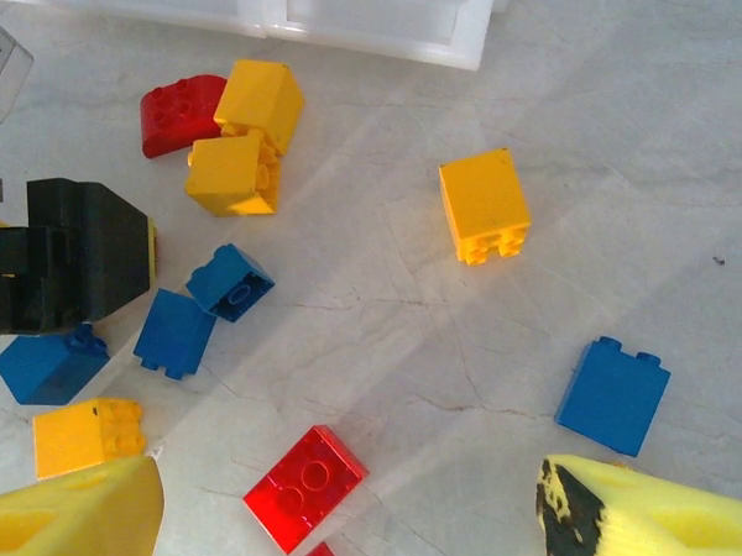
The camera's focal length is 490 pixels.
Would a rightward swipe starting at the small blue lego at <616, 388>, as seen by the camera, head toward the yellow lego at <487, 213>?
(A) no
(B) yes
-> A
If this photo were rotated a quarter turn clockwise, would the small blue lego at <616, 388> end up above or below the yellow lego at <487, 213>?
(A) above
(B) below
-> B
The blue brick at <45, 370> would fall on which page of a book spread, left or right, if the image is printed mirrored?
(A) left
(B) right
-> B
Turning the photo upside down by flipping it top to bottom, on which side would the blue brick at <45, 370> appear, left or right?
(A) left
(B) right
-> A
